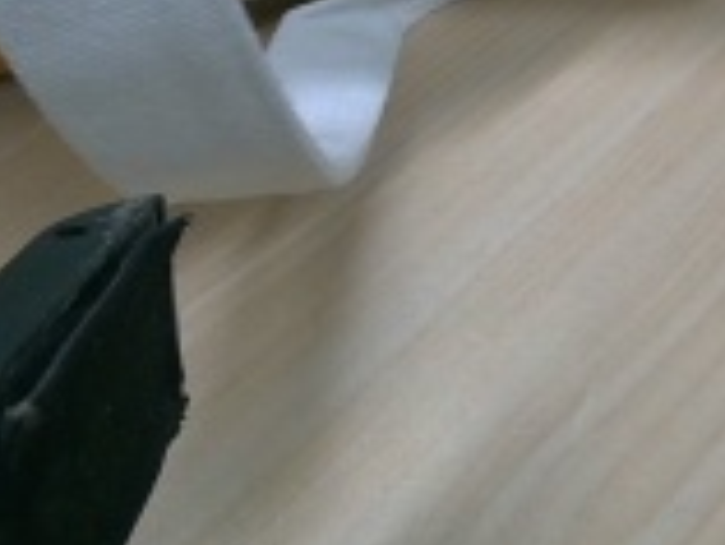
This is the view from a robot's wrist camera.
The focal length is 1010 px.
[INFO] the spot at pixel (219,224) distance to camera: 185 millimeters
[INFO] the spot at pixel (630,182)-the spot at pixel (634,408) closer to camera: The spot at pixel (634,408)
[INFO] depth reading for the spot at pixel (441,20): 218 millimeters
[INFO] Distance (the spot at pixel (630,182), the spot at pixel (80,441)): 139 millimeters
